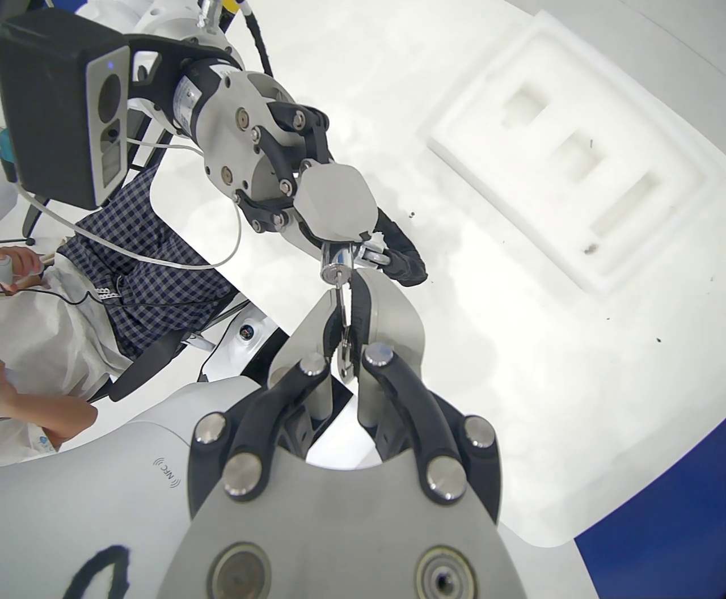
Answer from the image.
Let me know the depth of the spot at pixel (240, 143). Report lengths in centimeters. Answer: About 16.4 cm from the camera.
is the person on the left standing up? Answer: no, they're sitting
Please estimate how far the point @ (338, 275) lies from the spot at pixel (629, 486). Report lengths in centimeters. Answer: Somewhere around 56.8 cm.
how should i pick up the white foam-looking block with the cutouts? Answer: gently, by its outer edges
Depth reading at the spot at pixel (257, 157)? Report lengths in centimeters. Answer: Approximately 16.1 cm.
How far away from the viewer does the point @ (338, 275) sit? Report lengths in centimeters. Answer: That's 15.2 cm.
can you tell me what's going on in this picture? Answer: two robot grippers meet around a small shiny metal part over a white table, with a seated person off to the left.
